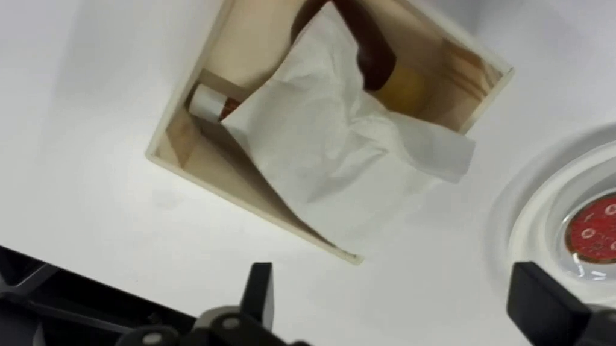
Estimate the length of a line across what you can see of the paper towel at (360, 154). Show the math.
Actual size: about 10.8 cm
Edge pixels: (276, 71), (410, 204)
Apparent size = sqrt((410 - 276)^2 + (204 - 71)^2) = 189 px
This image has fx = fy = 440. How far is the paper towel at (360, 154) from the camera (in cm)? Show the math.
Depth = focal length * actual size / apparent size = 440 * 10.8 / 189 = 25.1 cm
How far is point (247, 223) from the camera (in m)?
0.312
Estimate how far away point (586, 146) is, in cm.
29.2
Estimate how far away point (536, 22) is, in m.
0.253
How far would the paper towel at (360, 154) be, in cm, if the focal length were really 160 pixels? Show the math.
Depth = focal length * actual size / apparent size = 160 * 10.8 / 189 = 9.1 cm
